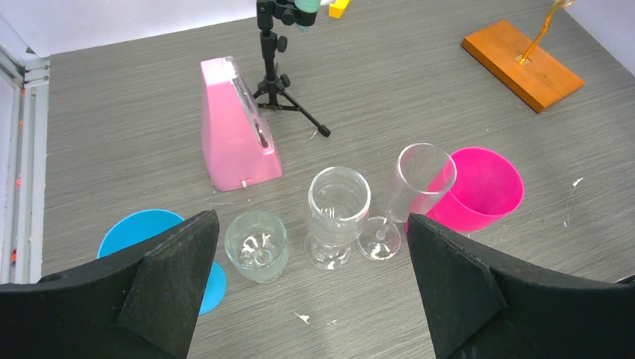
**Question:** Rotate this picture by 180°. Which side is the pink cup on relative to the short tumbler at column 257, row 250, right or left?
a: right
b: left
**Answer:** b: left

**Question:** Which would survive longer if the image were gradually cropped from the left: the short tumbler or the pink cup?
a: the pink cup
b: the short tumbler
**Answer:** a: the pink cup

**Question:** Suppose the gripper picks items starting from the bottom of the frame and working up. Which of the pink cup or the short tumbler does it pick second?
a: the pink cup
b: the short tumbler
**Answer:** a: the pink cup

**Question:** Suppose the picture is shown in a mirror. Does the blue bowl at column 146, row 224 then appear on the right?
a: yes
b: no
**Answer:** a: yes

